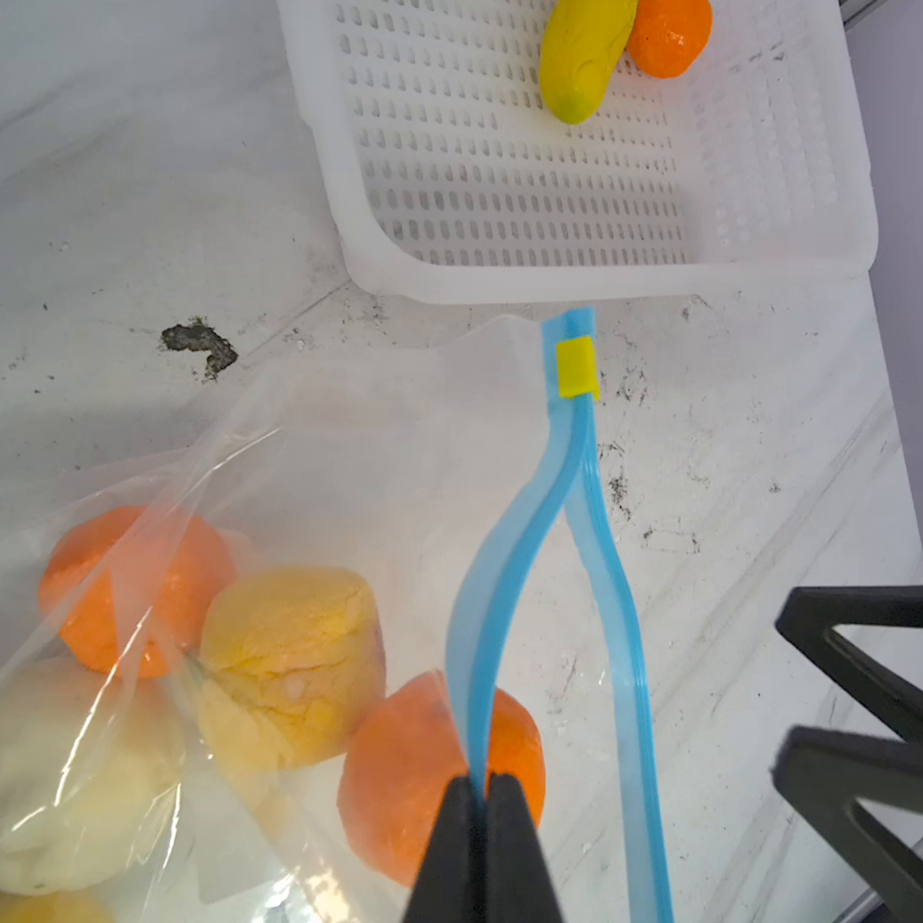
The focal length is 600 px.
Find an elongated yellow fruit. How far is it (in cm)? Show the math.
Pixel: (593, 13)
Opposite edges: (551, 18), (624, 45)
Apparent size = √((624 − 551)² + (45 − 18)²) = 78 px
Physical size ≈ 4.6 cm
Depth = focal length × physical size ÷ apparent size = 600 × 4.6 ÷ 78 = 35.4 cm
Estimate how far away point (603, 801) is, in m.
0.359
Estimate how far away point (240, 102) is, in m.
0.299
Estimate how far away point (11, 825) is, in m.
0.183
